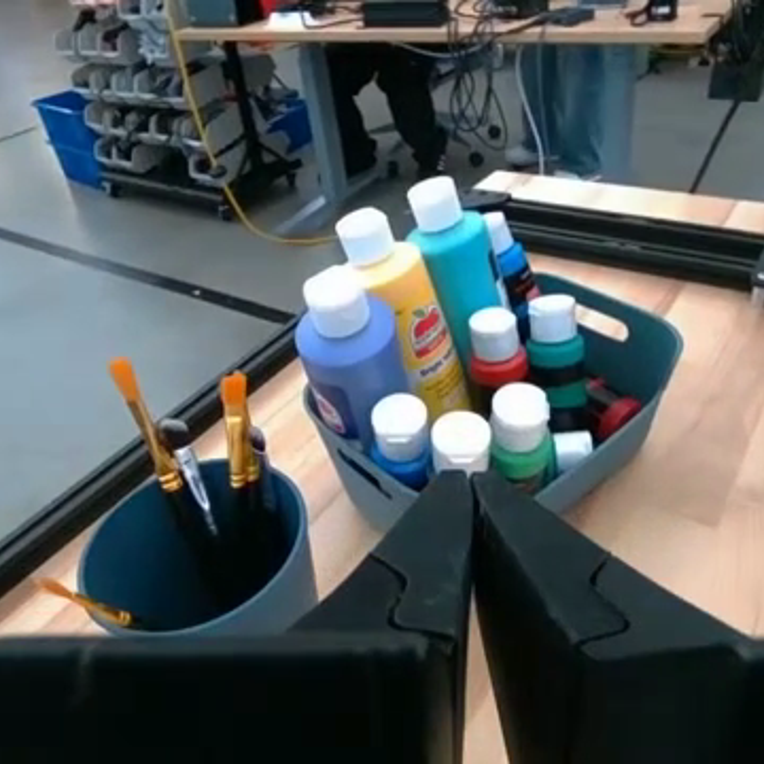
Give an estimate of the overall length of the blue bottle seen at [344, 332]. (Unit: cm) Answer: 9.3
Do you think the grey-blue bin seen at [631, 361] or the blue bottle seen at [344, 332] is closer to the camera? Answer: blue bottle
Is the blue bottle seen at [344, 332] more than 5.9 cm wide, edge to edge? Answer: No.
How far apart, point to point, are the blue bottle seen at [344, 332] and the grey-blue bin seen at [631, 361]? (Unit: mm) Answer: 200
